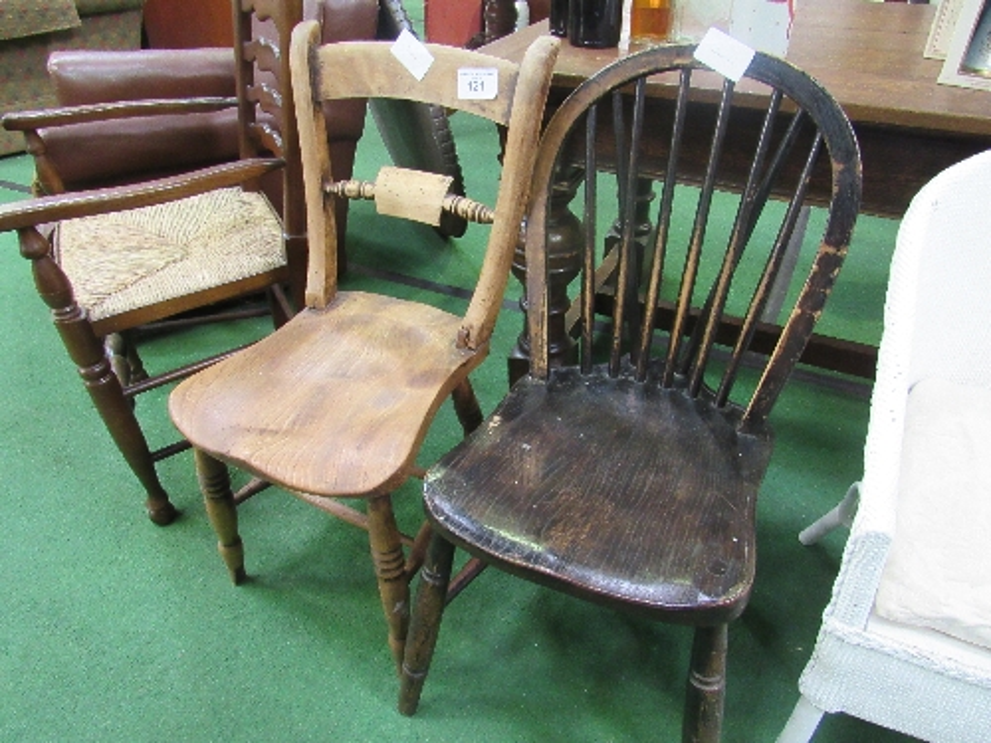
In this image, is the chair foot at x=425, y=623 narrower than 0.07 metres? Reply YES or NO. YES
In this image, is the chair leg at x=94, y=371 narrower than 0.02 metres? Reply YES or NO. NO
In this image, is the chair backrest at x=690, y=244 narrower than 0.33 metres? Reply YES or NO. NO
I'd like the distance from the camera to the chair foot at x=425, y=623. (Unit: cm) 136.9 centimetres
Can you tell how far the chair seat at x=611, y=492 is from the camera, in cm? 124.1 centimetres
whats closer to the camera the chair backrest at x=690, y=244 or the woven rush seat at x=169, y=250 the chair backrest
